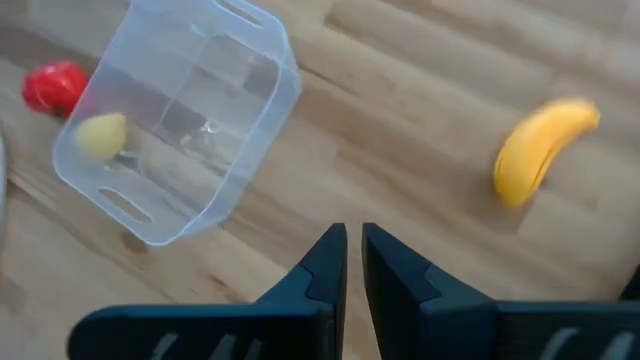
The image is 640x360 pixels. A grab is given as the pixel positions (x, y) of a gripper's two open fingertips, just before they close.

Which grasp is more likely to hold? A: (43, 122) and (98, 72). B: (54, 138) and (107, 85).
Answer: A

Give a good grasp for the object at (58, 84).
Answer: [[44, 116], [93, 72]]

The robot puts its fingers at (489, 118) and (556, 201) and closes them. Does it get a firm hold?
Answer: Yes

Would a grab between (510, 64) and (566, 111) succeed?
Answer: No

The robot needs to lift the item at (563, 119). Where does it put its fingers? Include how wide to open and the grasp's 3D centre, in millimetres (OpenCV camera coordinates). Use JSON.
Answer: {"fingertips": [[504, 120], [563, 166]], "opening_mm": 60, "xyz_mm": [177, -33, 273]}

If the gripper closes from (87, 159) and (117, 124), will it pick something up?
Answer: No

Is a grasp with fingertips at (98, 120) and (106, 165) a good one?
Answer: Yes

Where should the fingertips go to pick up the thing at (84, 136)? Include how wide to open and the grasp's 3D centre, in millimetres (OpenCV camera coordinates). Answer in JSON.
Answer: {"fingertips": [[100, 110], [102, 171]], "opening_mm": 67, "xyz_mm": [-241, -44, 350]}

